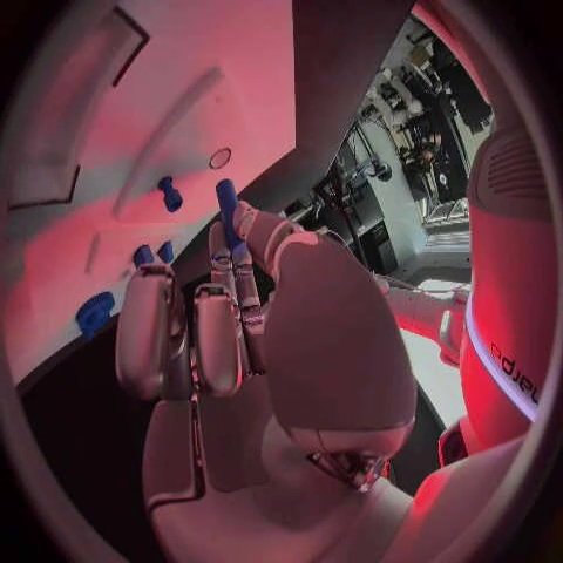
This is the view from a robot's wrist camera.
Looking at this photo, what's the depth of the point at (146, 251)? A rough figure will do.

approximately 134 mm

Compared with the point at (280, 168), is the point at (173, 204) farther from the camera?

no

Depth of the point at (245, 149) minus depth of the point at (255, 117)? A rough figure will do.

approximately 30 mm

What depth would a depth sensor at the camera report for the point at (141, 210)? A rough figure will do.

approximately 97 mm

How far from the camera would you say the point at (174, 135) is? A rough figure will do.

approximately 68 mm

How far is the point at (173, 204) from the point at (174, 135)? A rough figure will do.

approximately 40 mm

